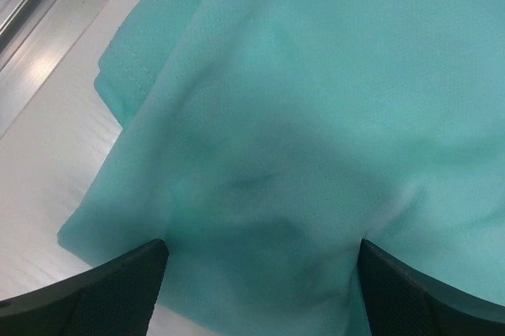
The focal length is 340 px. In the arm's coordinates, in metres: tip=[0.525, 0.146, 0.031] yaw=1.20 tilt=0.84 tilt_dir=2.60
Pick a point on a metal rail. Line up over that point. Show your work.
Metal rail: at (34, 34)
Where the gripper would land: (259, 244)
Error right in the image ≈ -0.095 m
Error up in the image ≈ 0.091 m
Image right, in the arm's axes = (cos(yaw), sin(yaw)) = (cos(1.20), sin(1.20)) = (0.362, 0.932)
Image up, in the arm's axes = (-sin(yaw), cos(yaw)) = (-0.932, 0.362)
Move = error right × image right + error up × image up = -0.095 × (0.362, 0.932) + 0.091 × (-0.932, 0.362) = (-0.119, -0.056) m
New position = tip + move = (0.525, 0.146) + (-0.119, -0.056) = (0.406, 0.090) m
Length of the move = √((-0.119)² + (-0.056)²) = 0.132 m
Already lined up (within 0.02 m)? 0.132 ≥ 0.02, so no
